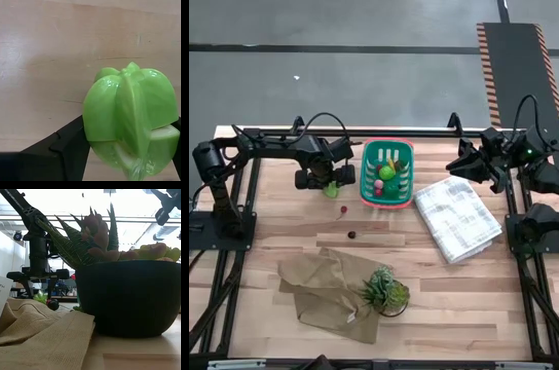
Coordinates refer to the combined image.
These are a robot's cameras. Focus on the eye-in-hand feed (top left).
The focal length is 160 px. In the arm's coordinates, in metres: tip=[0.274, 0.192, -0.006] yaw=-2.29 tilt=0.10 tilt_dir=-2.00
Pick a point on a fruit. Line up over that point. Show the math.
Fruit: pixel (129, 123)
Where the gripper would land: (130, 120)
Gap right in the image ≈ -0.006 m
Gap up in the image ≈ 0.015 m
Image right, in the arm's axes = (cos(yaw), sin(yaw)) = (cos(-2.29), sin(-2.29)) = (-0.659, -0.752)
Image up, in the arm's axes = (-sin(yaw), cos(yaw)) = (0.752, -0.659)
Move = gap right × image right + gap up × image up = -0.006 × (-0.659, -0.752) + 0.015 × (0.752, -0.659) = (0.015, -0.005) m
Target = tip + move = (0.274, 0.192) + (0.015, -0.005) = (0.289, 0.187) m
Distance to move = √(0.015² + (-0.005)²) = 0.016 m
Lined up to begin with (within 0.02 m)? 0.016 < 0.02, so yes
